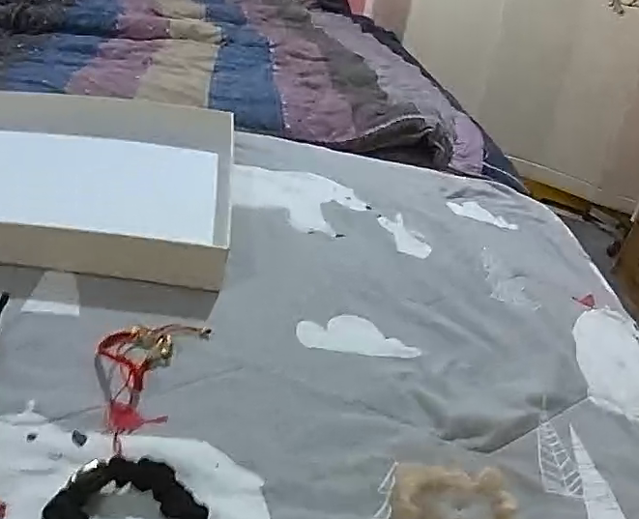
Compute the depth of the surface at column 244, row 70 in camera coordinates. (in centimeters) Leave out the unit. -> 149.6
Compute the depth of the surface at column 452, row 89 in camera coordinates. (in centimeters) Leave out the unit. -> 257.0
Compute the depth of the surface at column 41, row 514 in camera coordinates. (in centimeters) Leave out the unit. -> 21.1
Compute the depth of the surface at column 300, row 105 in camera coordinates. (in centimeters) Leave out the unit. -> 133.1
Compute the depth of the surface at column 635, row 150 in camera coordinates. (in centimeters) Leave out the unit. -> 276.2
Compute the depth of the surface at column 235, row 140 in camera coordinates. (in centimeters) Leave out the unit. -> 57.8
